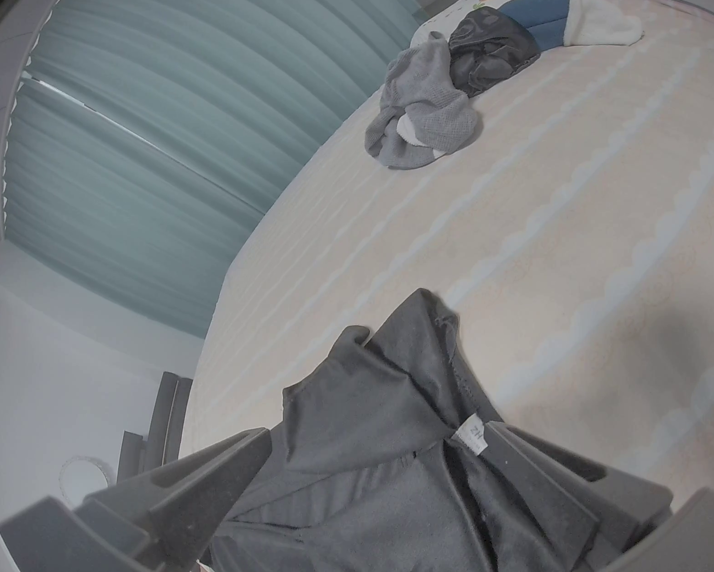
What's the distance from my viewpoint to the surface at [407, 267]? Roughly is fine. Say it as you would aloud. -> twenty-three centimetres
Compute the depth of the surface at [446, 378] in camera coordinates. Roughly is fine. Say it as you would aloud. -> fourteen centimetres
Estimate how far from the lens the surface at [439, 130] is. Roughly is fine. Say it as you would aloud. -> twenty-five centimetres
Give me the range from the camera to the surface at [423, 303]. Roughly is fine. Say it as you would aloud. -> seventeen centimetres
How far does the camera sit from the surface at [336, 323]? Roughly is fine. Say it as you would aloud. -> twenty-seven centimetres
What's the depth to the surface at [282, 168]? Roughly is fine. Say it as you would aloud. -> one hundred forty centimetres
